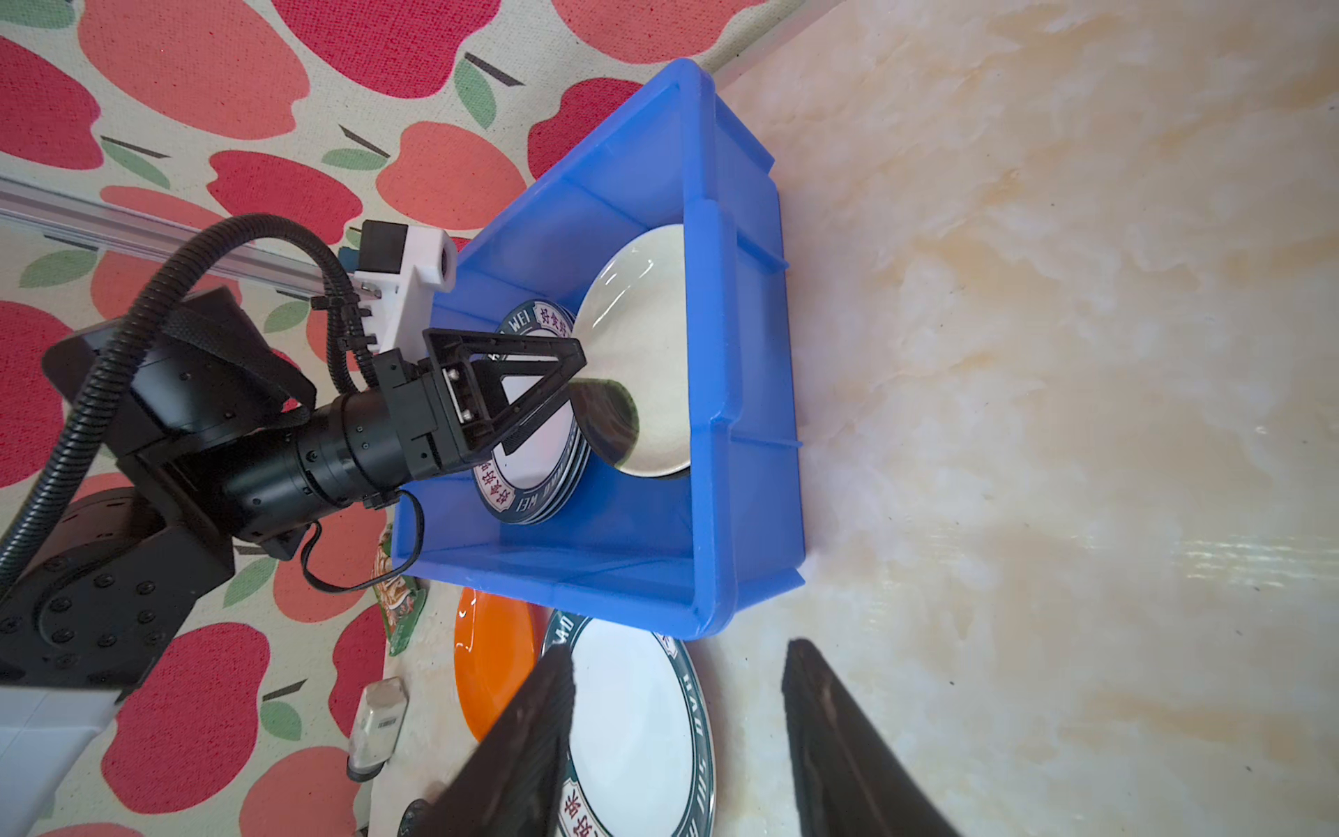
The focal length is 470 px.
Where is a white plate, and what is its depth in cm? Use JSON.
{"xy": [630, 388], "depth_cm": 32.8}
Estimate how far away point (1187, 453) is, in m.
0.161
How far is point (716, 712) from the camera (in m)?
0.277
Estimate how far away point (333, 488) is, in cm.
25.2
